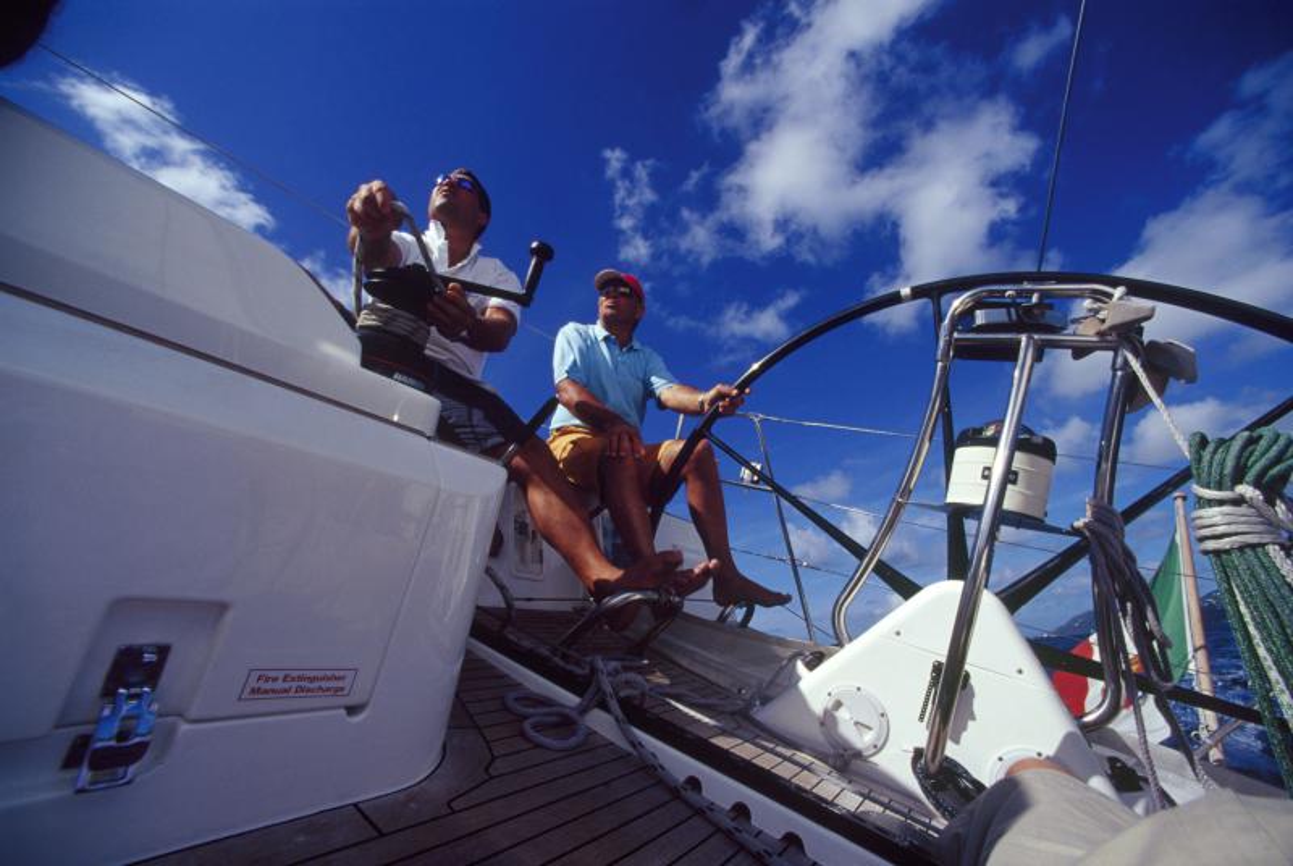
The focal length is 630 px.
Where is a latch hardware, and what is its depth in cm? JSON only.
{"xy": [123, 718], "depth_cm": 43.6}
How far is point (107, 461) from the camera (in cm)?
42.5
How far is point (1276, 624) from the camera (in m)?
0.501
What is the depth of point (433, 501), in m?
0.582
